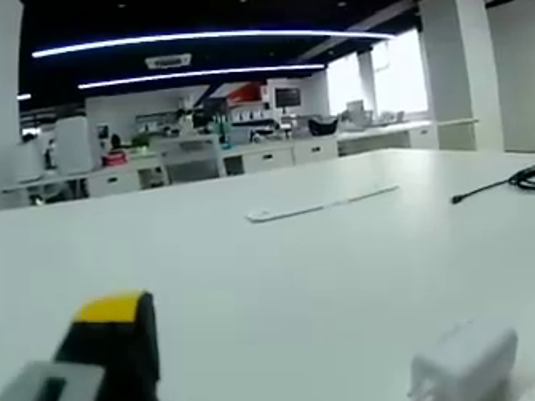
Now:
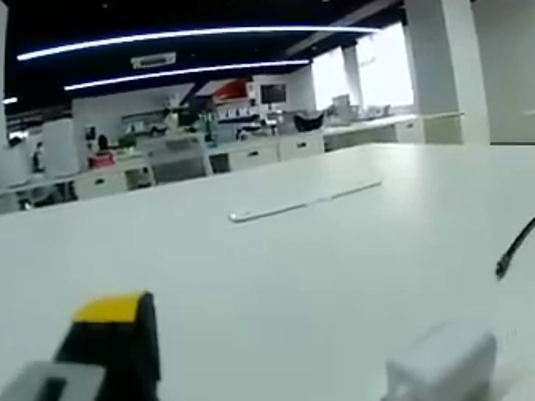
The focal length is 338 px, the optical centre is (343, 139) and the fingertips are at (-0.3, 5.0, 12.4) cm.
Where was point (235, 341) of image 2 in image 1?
[251, 338]
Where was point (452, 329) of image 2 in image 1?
[475, 328]
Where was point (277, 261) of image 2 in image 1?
[294, 261]
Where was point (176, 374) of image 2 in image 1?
[179, 373]
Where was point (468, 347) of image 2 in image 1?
[492, 343]
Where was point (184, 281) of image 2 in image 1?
[194, 278]
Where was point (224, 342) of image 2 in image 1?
[239, 339]
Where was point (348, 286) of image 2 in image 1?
[368, 287]
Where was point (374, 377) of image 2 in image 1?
[395, 375]
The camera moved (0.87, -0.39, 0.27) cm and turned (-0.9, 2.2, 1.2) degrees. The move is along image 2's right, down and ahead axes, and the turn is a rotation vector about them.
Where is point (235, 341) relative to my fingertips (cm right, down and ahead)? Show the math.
Same point in image 1: (251, 338)
Lens distortion: too large to triangulate
Estimated depth ≈ 19.9 cm
Right of the camera ≈ -7.7 cm
Down from the camera ≈ 14.3 cm
Offset = (right, down, depth) − fingertips = (-7.7, 14.3, 19.9) − (-0.3, 5.0, 12.4) = (-7.4, 9.3, 7.5) cm
Between the fingers? no
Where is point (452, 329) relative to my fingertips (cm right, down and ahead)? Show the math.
Same point in image 1: (475, 328)
Lens distortion: too large to triangulate
Estimated depth ≈ 13.5 cm
Right of the camera ≈ 5.2 cm
Down from the camera ≈ 9.0 cm
Offset = (right, down, depth) − fingertips = (5.2, 9.0, 13.5) − (-0.3, 5.0, 12.4) = (5.5, 4.0, 1.1) cm
Between the fingers? no
